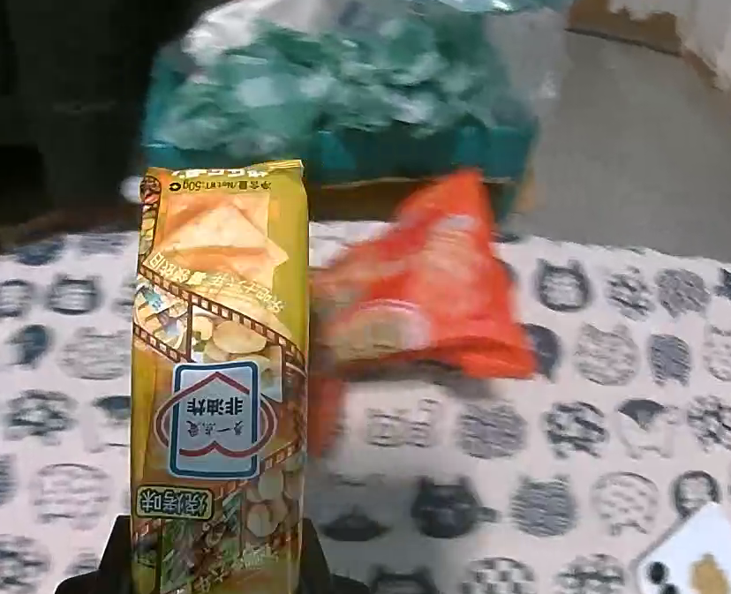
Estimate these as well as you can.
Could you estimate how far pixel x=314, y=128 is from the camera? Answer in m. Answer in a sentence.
Seen from the camera, pixel x=314, y=128 lies at a depth of 0.394 metres.
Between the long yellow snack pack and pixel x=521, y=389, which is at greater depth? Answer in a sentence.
In terms of distance to the camera, between the long yellow snack pack and pixel x=521, y=389 the larger belongs to pixel x=521, y=389.
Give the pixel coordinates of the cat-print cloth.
x=546, y=447
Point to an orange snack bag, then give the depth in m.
x=411, y=297, 0.233 metres
